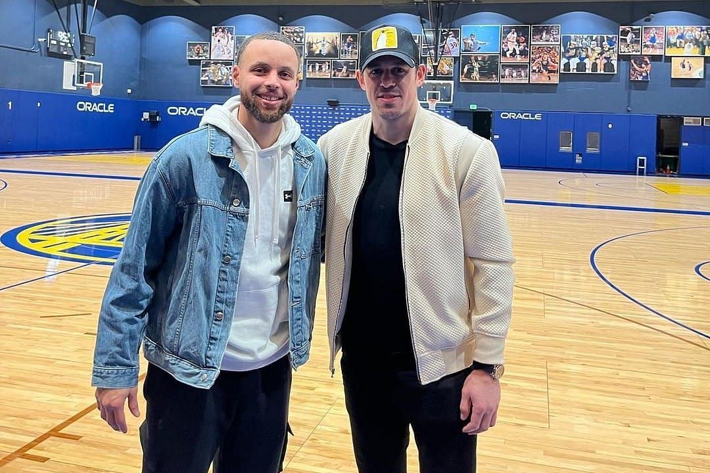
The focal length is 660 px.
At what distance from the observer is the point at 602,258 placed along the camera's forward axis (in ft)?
27.0

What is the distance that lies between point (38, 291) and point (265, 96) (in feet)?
15.7

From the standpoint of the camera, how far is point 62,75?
24.0m

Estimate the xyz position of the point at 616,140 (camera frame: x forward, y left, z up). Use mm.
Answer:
(24297, -9663, 3537)

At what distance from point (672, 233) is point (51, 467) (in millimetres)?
9956

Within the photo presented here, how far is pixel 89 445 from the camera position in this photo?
304 centimetres

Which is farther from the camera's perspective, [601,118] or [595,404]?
[601,118]

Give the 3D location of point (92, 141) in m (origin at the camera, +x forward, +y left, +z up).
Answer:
(25.89, 10.35, 3.74)

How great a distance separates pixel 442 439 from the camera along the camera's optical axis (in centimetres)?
191

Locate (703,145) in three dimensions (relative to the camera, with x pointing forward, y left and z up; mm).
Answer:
(23578, -12491, 3267)

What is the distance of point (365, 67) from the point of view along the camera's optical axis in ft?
6.31

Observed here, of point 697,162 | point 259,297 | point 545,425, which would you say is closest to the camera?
point 259,297

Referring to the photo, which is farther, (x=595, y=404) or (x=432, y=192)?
(x=595, y=404)

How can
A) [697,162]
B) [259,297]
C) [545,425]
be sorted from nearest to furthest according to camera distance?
[259,297] → [545,425] → [697,162]

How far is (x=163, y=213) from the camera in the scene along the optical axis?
1.72 metres

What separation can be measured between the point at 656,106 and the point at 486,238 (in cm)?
2505

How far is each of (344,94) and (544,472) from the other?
969 inches

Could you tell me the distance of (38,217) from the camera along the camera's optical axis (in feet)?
31.8

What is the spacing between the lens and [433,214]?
188 centimetres

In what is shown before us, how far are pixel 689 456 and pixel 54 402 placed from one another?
3.18m

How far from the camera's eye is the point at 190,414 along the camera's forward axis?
1767 millimetres

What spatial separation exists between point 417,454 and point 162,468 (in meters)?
1.64

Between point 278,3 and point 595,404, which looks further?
point 278,3
